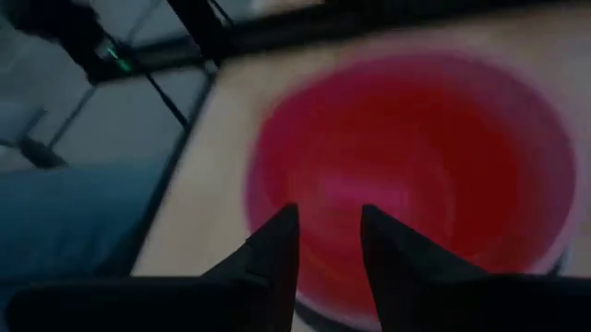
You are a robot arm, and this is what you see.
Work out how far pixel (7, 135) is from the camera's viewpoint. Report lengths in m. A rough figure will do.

I'd estimate 0.49 metres.

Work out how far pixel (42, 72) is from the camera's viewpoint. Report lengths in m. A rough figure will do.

I'd estimate 1.98 metres.

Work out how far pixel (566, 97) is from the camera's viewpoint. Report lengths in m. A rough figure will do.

I'd estimate 0.24 metres.

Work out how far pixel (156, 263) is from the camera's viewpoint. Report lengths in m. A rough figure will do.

I'd estimate 0.28 metres.

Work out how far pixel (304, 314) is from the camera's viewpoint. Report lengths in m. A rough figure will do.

I'd estimate 0.21 metres.

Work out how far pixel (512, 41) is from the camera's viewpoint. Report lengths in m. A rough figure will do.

I'd estimate 0.29 metres.

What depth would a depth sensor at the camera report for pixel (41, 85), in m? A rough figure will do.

About 1.86 metres from the camera.

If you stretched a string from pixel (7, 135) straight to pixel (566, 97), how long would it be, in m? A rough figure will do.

Close to 0.74 metres.

